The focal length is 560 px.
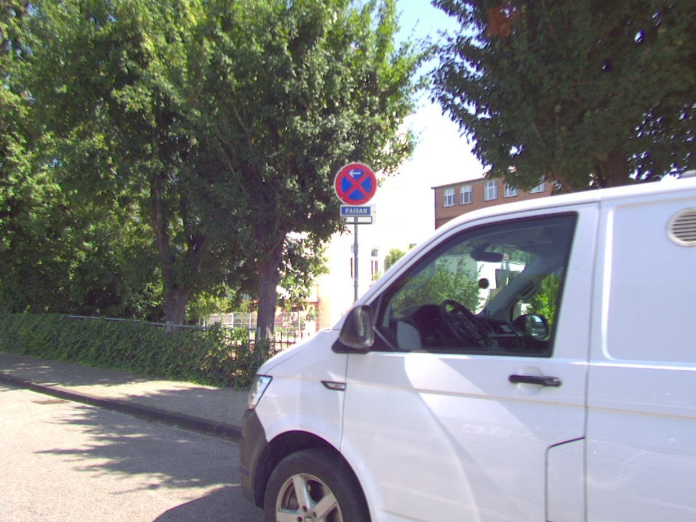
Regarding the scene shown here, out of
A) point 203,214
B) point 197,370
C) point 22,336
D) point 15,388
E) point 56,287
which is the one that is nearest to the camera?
point 197,370

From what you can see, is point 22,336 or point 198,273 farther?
point 22,336

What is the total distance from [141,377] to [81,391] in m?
1.78

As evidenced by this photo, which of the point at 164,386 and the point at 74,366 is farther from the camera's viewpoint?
the point at 74,366

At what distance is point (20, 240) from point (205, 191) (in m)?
6.63

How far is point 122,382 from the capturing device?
36.3 ft

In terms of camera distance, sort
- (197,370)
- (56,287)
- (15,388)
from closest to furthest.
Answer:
(197,370)
(15,388)
(56,287)

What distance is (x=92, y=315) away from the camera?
17.2m

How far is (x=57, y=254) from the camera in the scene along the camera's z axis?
1551 centimetres

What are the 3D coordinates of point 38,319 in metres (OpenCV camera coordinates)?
(-9.09, 1.67, 15.77)

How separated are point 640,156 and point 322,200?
5.69 meters

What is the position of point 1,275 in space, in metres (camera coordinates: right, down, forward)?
(-9.86, 0.40, 15.30)

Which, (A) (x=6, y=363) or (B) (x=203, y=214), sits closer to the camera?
(B) (x=203, y=214)

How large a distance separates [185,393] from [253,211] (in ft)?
11.2

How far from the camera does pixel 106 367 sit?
11370mm

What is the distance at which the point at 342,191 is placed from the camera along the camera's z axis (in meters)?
9.26

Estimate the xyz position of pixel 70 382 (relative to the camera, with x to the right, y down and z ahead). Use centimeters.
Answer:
(-626, 264, 1215)

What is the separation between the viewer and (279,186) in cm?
1008

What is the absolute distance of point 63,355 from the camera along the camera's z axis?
41.0 feet

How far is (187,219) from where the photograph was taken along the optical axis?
1155cm

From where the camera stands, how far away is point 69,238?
15.8 meters

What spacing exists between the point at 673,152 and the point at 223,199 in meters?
7.32

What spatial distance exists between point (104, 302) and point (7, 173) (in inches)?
186
